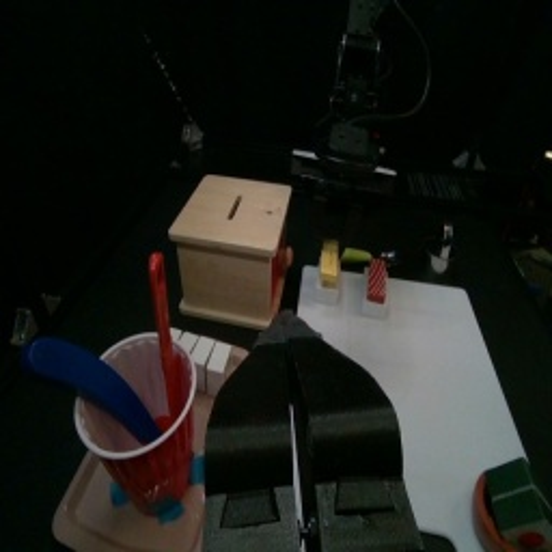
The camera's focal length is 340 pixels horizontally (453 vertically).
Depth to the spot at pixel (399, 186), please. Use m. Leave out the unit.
0.832
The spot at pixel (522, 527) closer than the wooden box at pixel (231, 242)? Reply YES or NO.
YES
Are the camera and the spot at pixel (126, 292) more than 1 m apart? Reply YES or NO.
NO
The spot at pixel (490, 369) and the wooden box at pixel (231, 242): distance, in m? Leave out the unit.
0.368
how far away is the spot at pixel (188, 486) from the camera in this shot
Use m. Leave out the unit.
0.343
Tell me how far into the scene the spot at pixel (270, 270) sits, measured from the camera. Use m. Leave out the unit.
0.459
